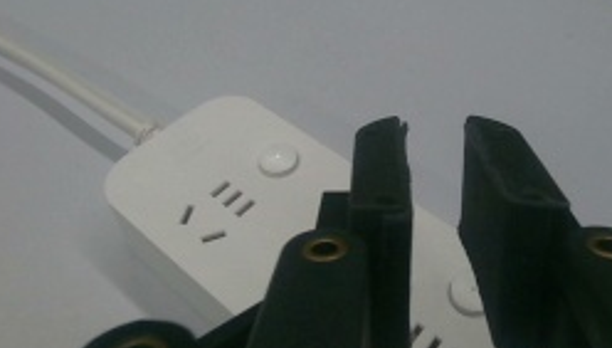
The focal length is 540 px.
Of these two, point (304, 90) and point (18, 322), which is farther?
point (304, 90)

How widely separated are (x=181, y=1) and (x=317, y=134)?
13.5 centimetres

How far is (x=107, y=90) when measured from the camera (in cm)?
27.5

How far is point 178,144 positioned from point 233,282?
62 mm

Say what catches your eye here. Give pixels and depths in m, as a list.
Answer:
- power strip [223, 191]: 0.192 m

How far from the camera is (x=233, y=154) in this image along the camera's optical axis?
201mm

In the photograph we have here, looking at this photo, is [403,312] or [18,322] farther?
[18,322]

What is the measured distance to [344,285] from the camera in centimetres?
6.5

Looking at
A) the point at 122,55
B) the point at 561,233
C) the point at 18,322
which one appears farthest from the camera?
the point at 122,55

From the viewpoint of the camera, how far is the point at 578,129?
242 mm

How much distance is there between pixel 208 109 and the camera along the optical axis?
8.52 inches

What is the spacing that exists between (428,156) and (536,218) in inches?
6.62

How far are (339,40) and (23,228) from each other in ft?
0.562

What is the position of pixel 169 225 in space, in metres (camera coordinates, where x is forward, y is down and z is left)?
(0.184, 0.016, 0.044)

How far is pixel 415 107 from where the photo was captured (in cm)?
25.6

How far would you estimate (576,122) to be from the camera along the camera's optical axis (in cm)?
24.4

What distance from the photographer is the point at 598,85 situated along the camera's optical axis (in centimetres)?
25.9

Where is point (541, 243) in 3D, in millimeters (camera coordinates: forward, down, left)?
(72, 10, -33)
